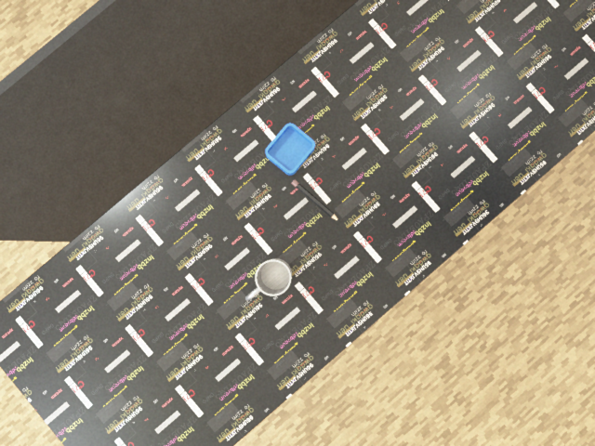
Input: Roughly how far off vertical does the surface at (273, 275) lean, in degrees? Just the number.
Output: 90
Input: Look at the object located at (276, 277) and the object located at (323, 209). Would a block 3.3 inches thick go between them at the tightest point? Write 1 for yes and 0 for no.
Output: 1
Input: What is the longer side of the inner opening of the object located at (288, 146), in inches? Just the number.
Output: 2.9
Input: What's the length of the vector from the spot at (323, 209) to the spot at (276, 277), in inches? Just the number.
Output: 6.6
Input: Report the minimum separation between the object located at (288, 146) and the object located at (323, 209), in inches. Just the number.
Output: 0.5
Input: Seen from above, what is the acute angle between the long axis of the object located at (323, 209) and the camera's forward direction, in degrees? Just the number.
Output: 46
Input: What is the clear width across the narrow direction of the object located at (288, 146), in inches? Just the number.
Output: 2.5
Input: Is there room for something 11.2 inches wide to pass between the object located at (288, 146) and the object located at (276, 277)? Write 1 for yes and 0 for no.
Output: 0
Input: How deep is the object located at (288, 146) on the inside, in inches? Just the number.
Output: 0.8
